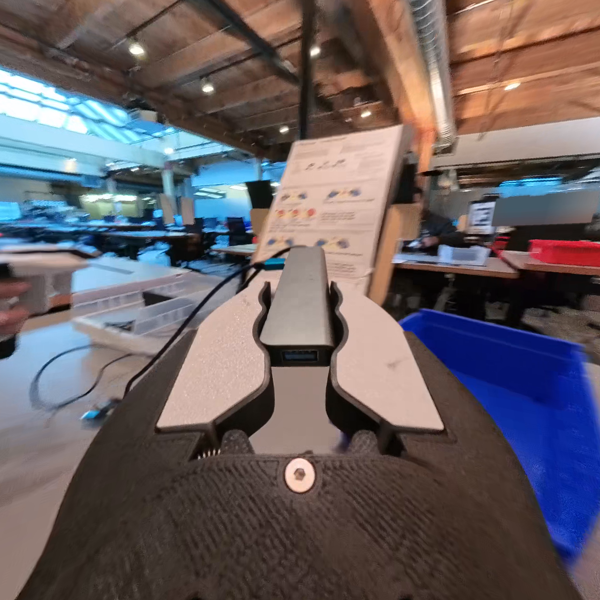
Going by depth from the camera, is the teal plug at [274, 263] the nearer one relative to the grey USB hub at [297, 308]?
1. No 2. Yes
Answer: 1.
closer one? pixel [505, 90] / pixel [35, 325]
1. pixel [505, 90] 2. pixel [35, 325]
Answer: 2.
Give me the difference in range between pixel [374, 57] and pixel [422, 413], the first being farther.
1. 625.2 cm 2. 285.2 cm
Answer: 2.
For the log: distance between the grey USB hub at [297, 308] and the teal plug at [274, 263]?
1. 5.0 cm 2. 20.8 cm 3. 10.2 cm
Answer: 3.
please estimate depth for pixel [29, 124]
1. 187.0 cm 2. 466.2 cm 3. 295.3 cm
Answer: 2.
